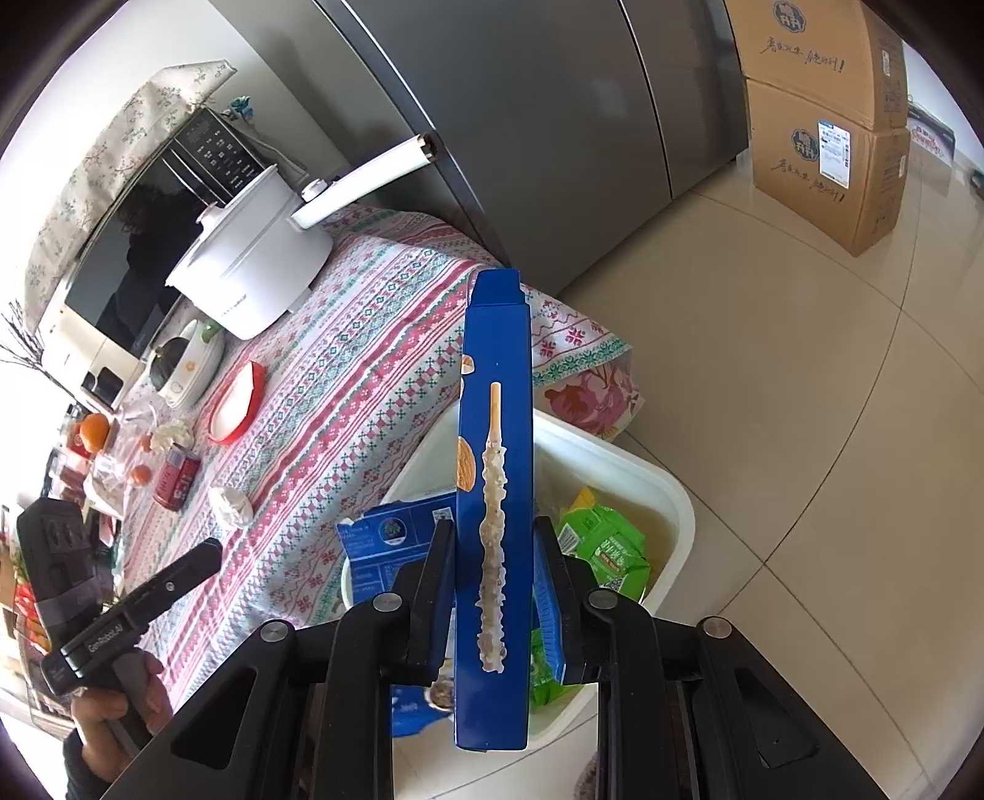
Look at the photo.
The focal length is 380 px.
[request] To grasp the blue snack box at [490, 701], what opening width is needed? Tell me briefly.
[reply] Roughly 2.3 cm.
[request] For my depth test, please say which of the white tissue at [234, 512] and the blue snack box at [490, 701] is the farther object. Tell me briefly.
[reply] That's the white tissue.
